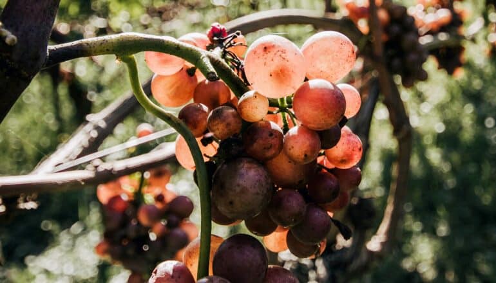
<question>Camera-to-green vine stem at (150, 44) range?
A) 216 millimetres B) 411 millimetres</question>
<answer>A</answer>
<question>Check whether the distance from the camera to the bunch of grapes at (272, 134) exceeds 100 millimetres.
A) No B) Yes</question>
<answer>B</answer>
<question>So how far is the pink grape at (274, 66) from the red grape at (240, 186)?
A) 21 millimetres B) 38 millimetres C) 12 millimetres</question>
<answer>B</answer>
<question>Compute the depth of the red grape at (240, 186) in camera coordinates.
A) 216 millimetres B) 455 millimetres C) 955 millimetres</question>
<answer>A</answer>
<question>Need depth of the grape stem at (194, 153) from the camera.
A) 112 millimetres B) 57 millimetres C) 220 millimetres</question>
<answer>C</answer>
